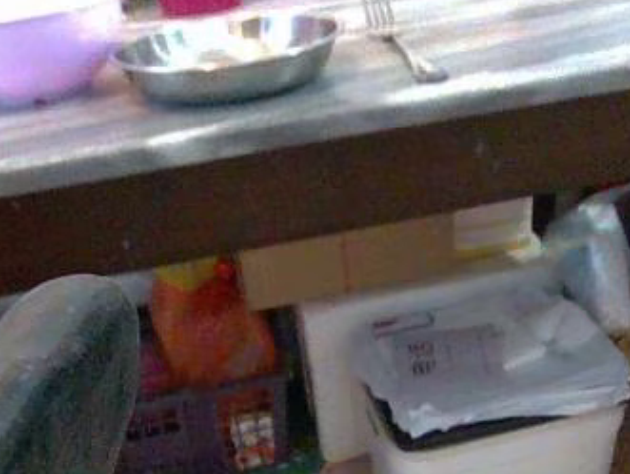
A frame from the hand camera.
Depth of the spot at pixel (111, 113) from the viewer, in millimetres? Close to 515 millimetres.
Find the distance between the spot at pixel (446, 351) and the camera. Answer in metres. Its depth is about 0.998 metres.
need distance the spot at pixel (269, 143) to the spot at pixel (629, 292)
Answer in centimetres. That's roughly 74.2 centimetres.
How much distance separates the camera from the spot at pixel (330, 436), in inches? Somewhere near 46.2 inches.
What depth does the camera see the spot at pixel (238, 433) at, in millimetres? Around 1168 millimetres.
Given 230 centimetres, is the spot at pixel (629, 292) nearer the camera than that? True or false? True
